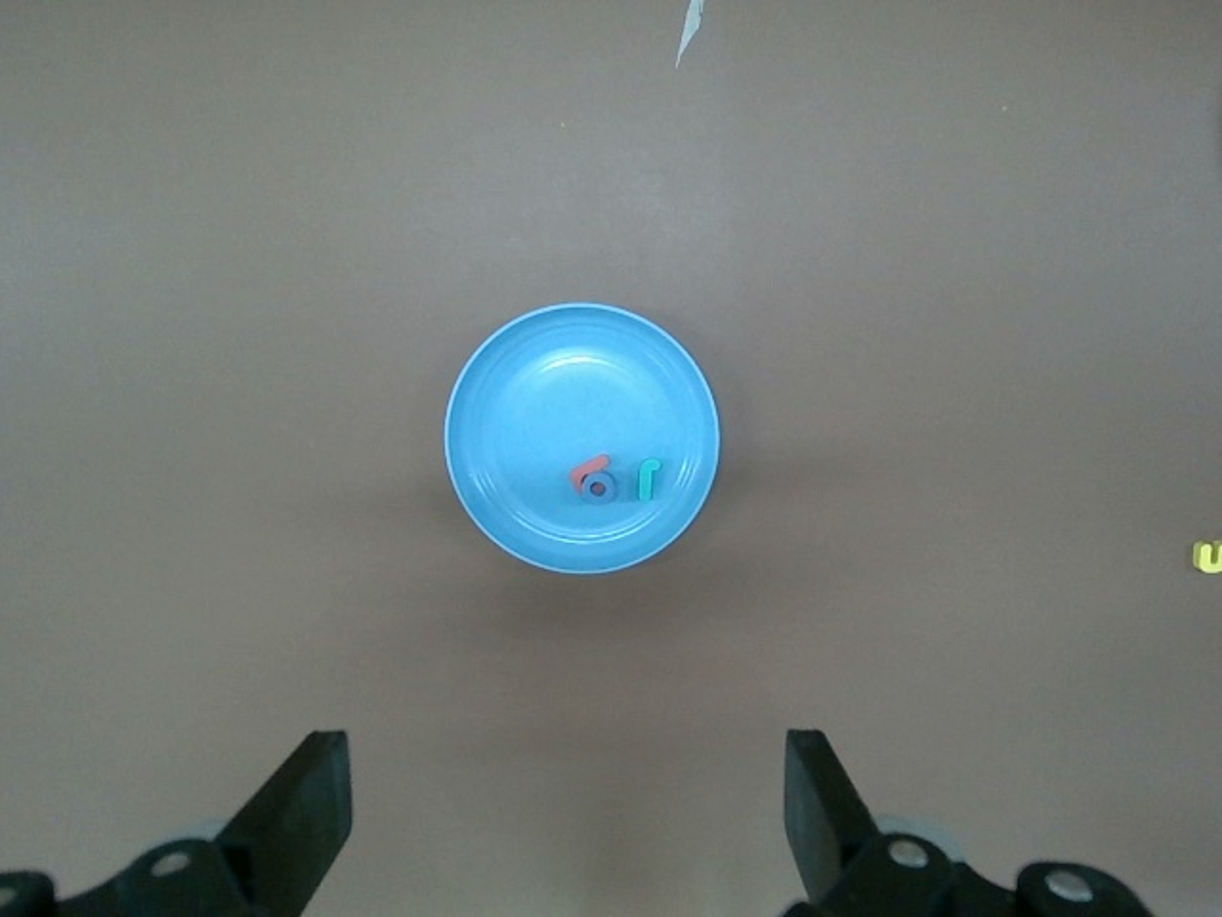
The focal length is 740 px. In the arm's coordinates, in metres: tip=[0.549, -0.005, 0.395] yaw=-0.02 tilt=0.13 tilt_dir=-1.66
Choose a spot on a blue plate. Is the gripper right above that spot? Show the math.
Blue plate: at (583, 438)
Going straight down, the gripper lands at: (607, 434)
Gap right in the picture ≈ -0.018 m
Gap up in the picture ≈ -0.002 m
Picture right, in the arm's axes = (cos(yaw), sin(yaw)) = (cos(-0.02), sin(-0.02)) = (1.000, -0.020)
Picture up, in the arm's axes = (-sin(yaw), cos(yaw)) = (0.020, 1.000)
Move = gap right * picture right + gap up * picture up = -0.018 * (1.000, -0.020) + (-0.002) * (0.020, 1.000) = (-0.018, -0.002) m
New position = tip + move = (0.549, -0.005) + (-0.018, -0.002) = (0.531, -0.007) m
Length of the move = sqrt((-0.018)^2 + (-0.002)^2) = 0.018 m
Lined up (within 0.02 m)? 0.018 < 0.02, so yes
